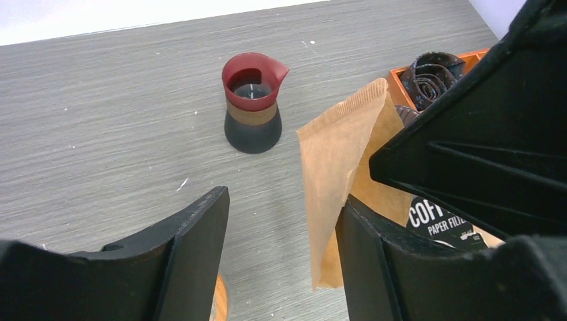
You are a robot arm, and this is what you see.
What is the Euclidean distance between the surface at (91, 146) and the surface at (63, 132) (meters)?

about 0.053 m

Please tell me the depth of the surface at (154, 203) as seen from the camera. [meters]

about 0.405 m

What's the camera's distance to the surface at (63, 132) (meters)?

about 0.437 m

the depth at the surface at (427, 186) (meters)?

about 0.117 m

Is the surface at (91, 146) or is the surface at (452, 227) the farther one from the camera?

the surface at (91, 146)

What's the range from the camera to the surface at (69, 202) (meters)?

about 0.396 m

i need the depth for the surface at (16, 23)
[meters]

about 0.487 m

For the log: distance between the surface at (452, 227) and the surface at (69, 202) (meters)?

about 0.494 m

